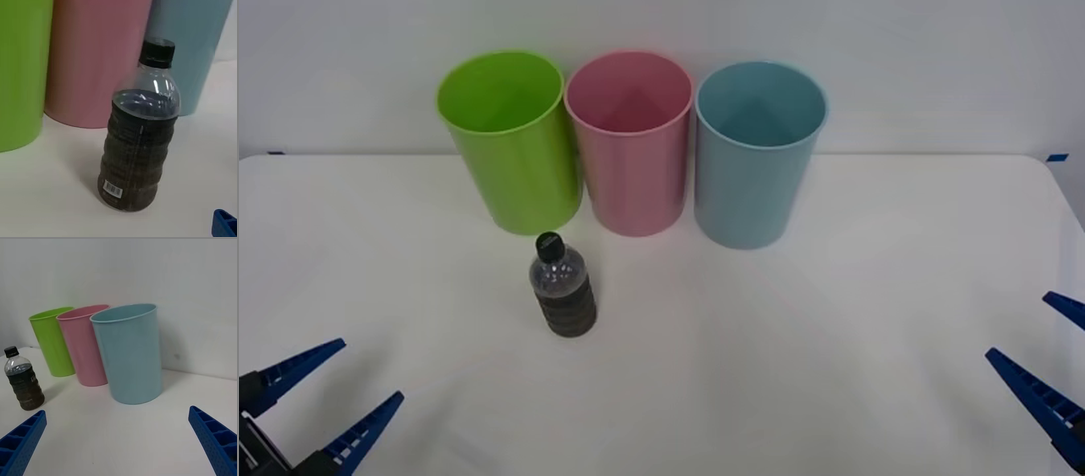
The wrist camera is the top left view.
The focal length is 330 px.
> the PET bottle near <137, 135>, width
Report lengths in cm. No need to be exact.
7 cm
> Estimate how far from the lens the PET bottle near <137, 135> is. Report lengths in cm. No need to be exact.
32 cm
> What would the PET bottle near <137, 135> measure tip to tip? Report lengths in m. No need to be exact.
0.18 m
